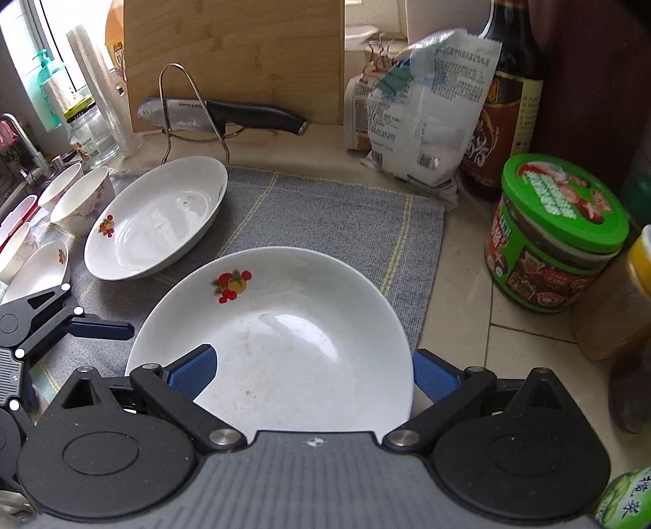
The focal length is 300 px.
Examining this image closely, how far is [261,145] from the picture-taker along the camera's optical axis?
0.368 meters

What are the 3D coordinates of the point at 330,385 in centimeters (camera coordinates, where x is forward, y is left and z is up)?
(16.4, -0.9, -6.0)

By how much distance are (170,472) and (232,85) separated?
358mm

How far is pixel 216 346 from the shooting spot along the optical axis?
188 millimetres

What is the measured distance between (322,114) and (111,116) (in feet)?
1.339

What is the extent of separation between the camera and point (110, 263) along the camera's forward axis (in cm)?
26.1

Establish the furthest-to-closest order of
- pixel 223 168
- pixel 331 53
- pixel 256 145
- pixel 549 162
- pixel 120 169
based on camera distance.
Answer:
pixel 120 169 > pixel 256 145 > pixel 223 168 > pixel 331 53 > pixel 549 162

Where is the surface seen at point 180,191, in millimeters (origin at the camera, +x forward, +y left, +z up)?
(323, 159, 104)

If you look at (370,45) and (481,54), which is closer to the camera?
(481,54)

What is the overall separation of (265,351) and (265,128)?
0.225 m

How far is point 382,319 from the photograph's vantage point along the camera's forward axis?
0.488 feet

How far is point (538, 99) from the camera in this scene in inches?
6.21

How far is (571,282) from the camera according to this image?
0.465 feet

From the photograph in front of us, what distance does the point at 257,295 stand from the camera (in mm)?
207

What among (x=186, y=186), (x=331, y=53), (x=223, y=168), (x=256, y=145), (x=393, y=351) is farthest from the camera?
(x=256, y=145)

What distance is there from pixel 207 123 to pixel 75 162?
0.553 m

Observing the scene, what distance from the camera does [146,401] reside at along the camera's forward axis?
0.075 m

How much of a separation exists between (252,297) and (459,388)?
15.7 cm

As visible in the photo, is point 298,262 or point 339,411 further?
point 298,262

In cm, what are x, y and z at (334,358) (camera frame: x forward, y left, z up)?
(17.2, -1.1, -4.6)

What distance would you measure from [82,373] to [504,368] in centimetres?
22.0

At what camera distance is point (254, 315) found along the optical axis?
0.204 metres

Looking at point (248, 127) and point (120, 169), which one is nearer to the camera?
point (248, 127)
